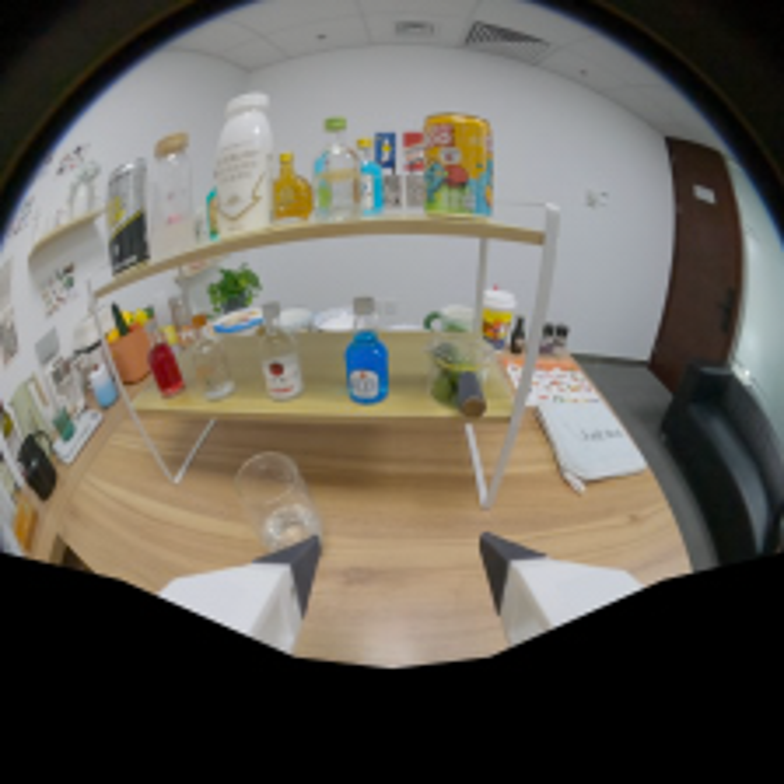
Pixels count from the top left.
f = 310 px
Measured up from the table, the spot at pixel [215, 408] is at 0.158 m.
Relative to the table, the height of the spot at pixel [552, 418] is 0.021 m.
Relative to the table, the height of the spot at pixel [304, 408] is 0.159 m.
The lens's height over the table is 0.338 m.
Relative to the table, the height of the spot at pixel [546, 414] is 0.021 m.
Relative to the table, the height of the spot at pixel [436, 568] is 0.000 m.
